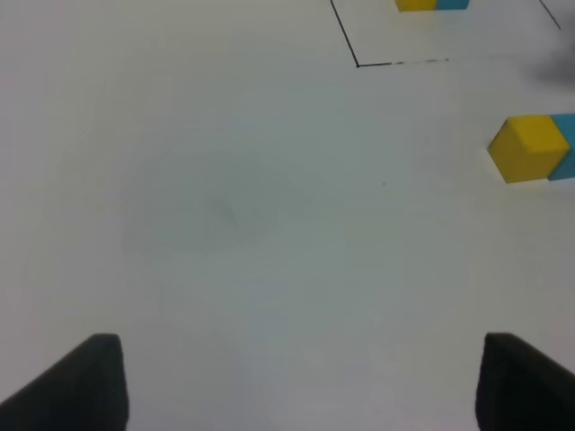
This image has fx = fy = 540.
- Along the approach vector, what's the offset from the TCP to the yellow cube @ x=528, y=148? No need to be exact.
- 318 millimeters.
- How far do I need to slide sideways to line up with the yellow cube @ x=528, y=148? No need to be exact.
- 185 millimeters right.
